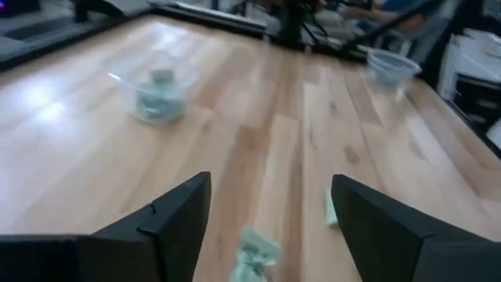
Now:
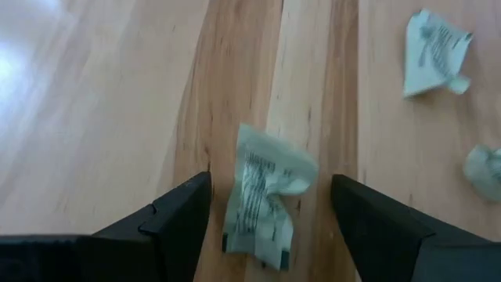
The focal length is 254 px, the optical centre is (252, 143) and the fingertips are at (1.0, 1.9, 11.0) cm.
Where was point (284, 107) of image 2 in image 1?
[263, 220]
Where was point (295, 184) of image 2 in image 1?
[269, 262]
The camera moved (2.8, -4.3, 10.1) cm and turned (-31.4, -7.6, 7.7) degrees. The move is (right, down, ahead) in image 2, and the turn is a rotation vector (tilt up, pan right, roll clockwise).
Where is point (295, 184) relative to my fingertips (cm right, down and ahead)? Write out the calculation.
Match in image 1: (269, 262)
Lens distortion: small
Corrected for the turn = (269, 262) rotated by (31.4, 7.6, -7.7) degrees = (307, 111)
Disparity in y = 111 - 184 = -73 px
Pixels from centre = 111 - 143 = -32 px
Depth = (focal length * move down - pixels from centre * move ahead) / disparity = (254 * (-4.3) - (-32) * 10.1) / (-73) = (-1092.2 - (-323.2)) / (-73) = -769 / (-73) = 10.5 cm
Right of the camera = (x - centre x) * depth / focal length = (295 - 252) * 10.5 / 254 = 1.8 cm
Down from the camera = (y - centre y) * depth / focal length = (184 - 143) * 10.5 / 254 = 1.7 cm
From the fingertips = (right, down, depth) - fingertips = (1.8, 1.7, 10.5) - (1.0, 1.9, 11.0) = (0.8, -0.2, -0.5) cm
Between the fingers? yes
